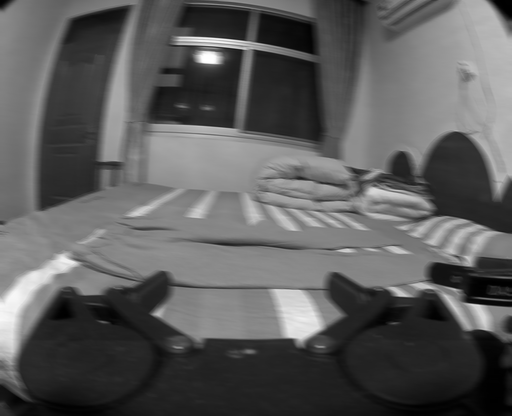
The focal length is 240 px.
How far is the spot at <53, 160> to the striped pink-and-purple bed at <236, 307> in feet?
7.4 ft
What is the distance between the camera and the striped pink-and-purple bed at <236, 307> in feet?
1.0 ft
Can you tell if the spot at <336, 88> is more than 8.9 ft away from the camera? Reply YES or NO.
NO
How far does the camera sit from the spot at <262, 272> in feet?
1.4 ft
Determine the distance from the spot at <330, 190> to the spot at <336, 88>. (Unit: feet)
4.0 ft
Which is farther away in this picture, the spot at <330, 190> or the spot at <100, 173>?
the spot at <100, 173>
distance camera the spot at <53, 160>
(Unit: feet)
5.1 ft
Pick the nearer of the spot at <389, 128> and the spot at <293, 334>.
the spot at <293, 334>
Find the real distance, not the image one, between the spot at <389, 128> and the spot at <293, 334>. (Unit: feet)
6.3 ft
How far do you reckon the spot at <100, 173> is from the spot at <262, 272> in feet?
6.2 ft
